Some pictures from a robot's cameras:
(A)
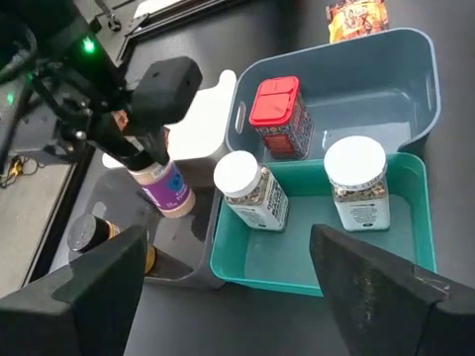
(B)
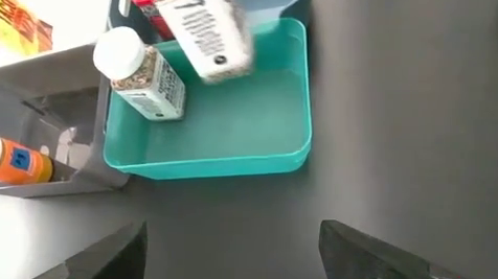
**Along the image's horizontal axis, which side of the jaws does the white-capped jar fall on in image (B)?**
left

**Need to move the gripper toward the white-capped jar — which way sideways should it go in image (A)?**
right

